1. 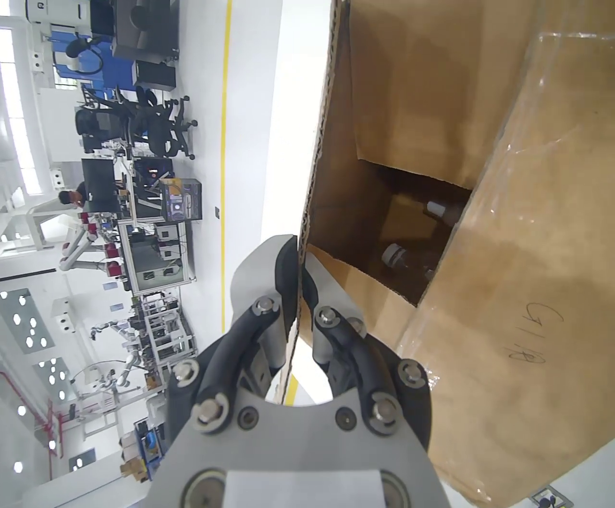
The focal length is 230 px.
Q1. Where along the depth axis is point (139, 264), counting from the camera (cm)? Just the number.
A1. 332

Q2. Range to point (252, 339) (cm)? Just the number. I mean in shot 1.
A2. 8

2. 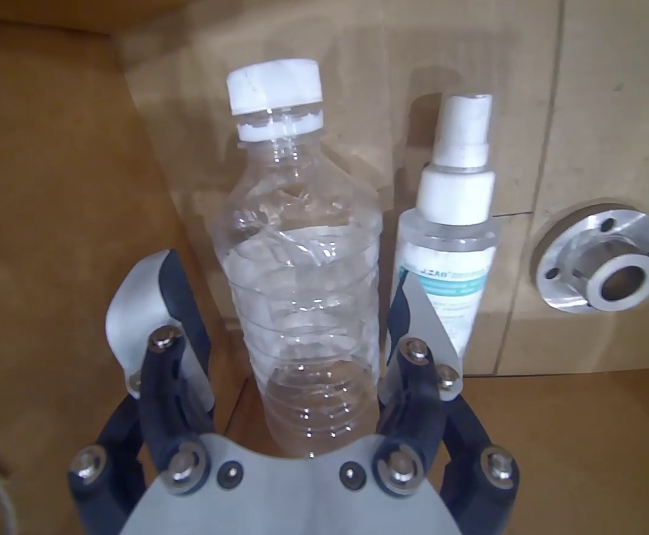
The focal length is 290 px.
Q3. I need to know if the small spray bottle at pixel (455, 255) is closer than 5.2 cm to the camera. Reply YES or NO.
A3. NO

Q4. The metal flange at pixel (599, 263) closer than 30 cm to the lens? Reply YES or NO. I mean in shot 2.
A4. YES

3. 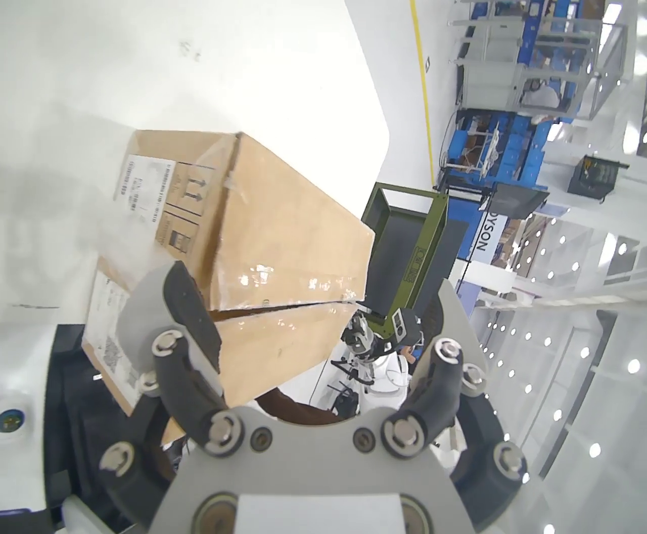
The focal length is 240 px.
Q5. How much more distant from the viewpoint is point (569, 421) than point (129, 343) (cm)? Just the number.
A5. 360

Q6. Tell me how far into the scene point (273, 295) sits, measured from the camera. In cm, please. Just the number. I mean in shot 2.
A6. 10

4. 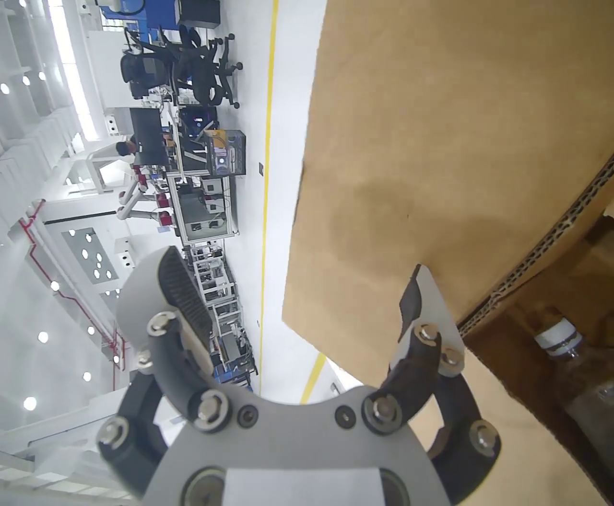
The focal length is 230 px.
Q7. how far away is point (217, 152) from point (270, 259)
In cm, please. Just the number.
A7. 138

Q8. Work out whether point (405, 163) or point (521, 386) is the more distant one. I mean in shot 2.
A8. point (521, 386)

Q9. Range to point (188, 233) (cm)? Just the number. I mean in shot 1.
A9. 349

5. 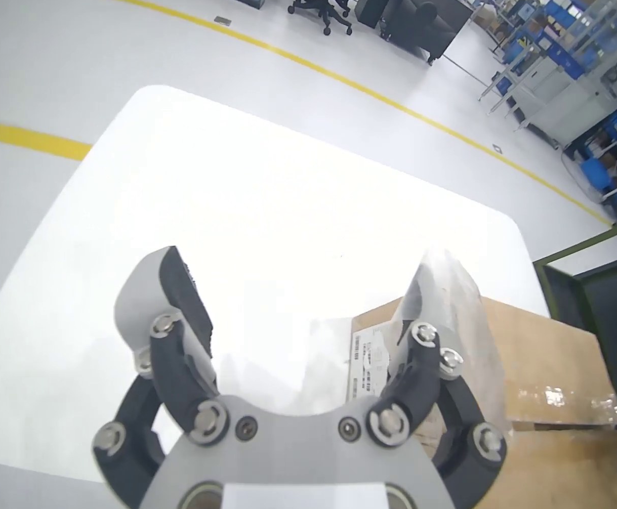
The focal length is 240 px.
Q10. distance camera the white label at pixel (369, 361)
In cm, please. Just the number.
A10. 29

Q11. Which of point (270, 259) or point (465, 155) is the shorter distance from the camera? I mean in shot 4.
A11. point (465, 155)

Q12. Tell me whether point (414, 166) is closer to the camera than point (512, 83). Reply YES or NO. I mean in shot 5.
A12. YES

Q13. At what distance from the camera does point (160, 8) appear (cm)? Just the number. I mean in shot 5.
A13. 154

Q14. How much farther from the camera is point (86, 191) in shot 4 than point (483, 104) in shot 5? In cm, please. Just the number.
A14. 240

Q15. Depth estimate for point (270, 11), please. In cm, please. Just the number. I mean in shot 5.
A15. 206

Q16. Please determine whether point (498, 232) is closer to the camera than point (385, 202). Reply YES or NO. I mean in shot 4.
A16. YES

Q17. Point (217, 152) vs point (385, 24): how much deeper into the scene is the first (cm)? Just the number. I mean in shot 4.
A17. 249

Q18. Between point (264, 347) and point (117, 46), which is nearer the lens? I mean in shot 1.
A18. point (264, 347)

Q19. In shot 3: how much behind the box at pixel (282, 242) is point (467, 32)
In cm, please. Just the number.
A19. 289

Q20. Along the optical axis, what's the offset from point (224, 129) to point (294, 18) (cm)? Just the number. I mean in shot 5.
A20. 171

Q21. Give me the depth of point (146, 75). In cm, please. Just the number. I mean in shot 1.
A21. 267

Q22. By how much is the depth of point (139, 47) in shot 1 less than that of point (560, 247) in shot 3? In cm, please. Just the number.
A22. 259

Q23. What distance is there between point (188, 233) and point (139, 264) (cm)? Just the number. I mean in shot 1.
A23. 83

